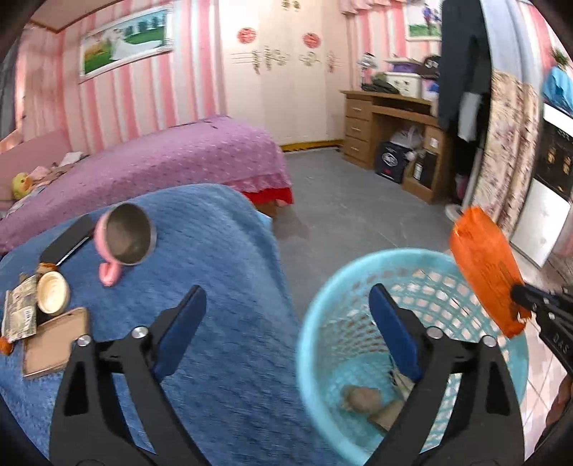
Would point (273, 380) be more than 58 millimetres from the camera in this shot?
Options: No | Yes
Yes
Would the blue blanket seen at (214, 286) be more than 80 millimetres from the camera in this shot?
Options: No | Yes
Yes
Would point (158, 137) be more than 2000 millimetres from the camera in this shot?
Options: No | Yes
No
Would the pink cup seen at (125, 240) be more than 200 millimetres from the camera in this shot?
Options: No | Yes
Yes
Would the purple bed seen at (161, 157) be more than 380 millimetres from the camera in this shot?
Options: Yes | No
Yes
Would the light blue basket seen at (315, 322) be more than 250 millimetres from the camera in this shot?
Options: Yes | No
No
